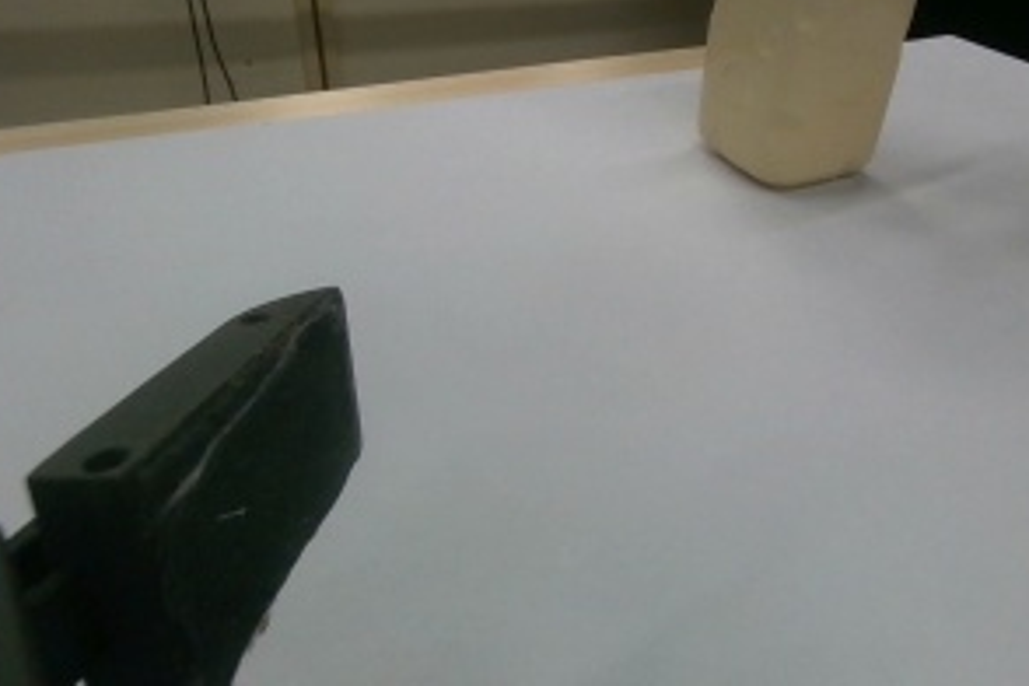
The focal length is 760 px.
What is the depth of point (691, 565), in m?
0.204
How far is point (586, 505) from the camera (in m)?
0.218
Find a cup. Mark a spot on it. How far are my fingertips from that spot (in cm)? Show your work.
Where the fingertips would meet: at (703, 310), depth ≈ 11.2 cm
Cup: at (810, 22), depth ≈ 34.8 cm
Ahead = object depth - fingertip depth = 34.8 - 11.2 = 23.6 cm
Right of the fingertips ≈ 7.2 cm
Down from the fingertips ≈ -11.8 cm
Total distance = sqrt(ahead^2 + right^2 + down^2) = sqrt(23.6^2 + 7.2^2 + (-11.8)^2) = 27.4 cm
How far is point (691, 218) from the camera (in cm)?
36.7
